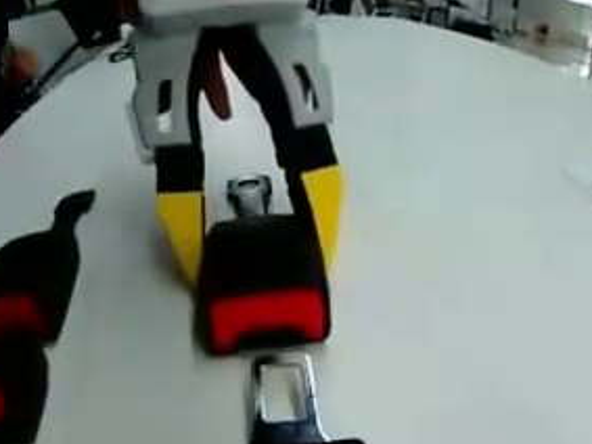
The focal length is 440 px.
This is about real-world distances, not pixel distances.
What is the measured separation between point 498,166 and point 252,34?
23.5 centimetres

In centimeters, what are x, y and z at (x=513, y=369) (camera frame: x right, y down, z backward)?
(9.1, 5.7, -16.0)

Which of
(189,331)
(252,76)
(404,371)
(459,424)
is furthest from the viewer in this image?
(252,76)

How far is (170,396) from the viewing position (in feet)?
0.498

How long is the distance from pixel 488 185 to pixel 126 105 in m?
0.437

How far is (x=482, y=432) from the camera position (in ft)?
0.442

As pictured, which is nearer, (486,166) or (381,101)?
(486,166)

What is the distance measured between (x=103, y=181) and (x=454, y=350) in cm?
28.2

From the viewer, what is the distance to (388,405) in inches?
5.81

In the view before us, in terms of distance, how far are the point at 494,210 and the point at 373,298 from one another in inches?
5.10

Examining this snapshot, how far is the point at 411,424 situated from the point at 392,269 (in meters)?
0.091

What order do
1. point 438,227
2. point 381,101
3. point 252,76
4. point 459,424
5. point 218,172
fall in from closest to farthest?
1. point 459,424
2. point 252,76
3. point 438,227
4. point 218,172
5. point 381,101

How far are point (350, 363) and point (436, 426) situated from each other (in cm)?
4.2

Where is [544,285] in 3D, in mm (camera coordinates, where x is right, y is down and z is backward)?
(133, 28, -207)

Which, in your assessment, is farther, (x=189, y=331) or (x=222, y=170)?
(x=222, y=170)

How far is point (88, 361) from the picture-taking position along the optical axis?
0.167 m

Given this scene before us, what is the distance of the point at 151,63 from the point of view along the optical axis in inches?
7.43

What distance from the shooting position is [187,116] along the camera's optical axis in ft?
0.633

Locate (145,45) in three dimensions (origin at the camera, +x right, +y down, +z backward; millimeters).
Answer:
(-68, -86, -187)

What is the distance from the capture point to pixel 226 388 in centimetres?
15.6

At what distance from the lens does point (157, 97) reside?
19.0 centimetres

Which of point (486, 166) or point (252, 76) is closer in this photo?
point (252, 76)

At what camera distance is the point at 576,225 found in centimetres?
26.4
